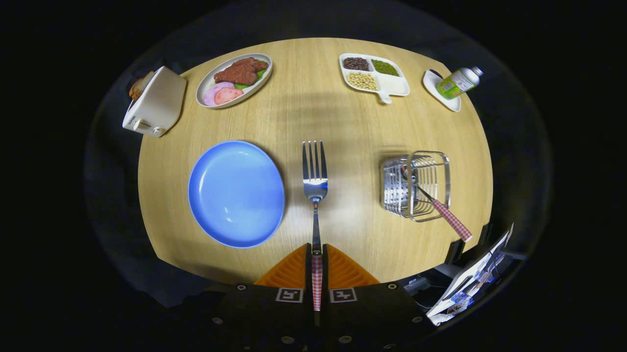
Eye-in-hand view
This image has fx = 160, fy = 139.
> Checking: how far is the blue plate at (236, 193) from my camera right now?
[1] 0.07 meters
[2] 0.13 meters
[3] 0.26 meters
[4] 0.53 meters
[3] 0.26 meters
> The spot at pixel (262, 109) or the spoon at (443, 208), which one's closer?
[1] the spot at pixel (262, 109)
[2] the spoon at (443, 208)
[2] the spoon at (443, 208)
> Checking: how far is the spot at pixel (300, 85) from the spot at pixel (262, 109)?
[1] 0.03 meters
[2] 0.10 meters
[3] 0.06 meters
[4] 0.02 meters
[2] 0.10 meters
